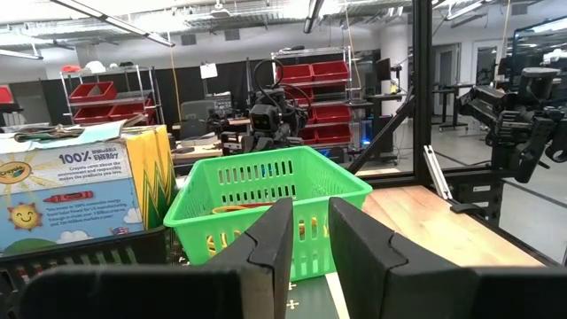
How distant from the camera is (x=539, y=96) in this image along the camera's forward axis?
0.686m

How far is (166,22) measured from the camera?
4.530m

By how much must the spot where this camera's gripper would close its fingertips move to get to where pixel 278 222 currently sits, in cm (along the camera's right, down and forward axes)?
(-1.2, -0.2, -2.8)

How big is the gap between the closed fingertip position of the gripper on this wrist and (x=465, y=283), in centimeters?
7.4

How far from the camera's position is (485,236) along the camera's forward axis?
0.484 m

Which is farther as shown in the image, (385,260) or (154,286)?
(385,260)

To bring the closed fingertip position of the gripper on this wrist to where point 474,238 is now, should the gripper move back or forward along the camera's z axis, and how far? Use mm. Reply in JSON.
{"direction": "forward", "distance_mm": 368}

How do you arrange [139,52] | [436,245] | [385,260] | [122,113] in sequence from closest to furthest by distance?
[385,260] → [436,245] → [122,113] → [139,52]

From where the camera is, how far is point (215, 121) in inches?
101.08

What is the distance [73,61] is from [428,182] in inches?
224.75

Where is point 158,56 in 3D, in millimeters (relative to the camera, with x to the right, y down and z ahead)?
(-2099, -1737, 4684)

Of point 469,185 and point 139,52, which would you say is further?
point 139,52

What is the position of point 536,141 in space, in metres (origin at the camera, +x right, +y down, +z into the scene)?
(0.616, -0.051, 0.697)

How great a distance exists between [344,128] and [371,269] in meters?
4.106

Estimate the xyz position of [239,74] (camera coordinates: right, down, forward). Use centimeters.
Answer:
(-68.7, -129.3, 425.6)

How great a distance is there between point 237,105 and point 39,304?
4350 millimetres

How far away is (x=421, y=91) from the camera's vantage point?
2.316 feet

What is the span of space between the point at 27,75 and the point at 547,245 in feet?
21.733

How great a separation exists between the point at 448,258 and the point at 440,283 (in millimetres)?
467

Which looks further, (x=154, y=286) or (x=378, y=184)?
(x=378, y=184)

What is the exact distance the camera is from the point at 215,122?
255.2 cm

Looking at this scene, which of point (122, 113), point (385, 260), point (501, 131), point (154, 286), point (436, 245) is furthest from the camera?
point (122, 113)

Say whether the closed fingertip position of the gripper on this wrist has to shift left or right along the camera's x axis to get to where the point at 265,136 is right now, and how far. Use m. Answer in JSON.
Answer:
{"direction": "left", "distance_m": 0.053}

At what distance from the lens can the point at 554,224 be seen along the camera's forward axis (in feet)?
6.795

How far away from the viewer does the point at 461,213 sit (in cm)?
57.7

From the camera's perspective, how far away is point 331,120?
4.013 m

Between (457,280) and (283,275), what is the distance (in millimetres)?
47
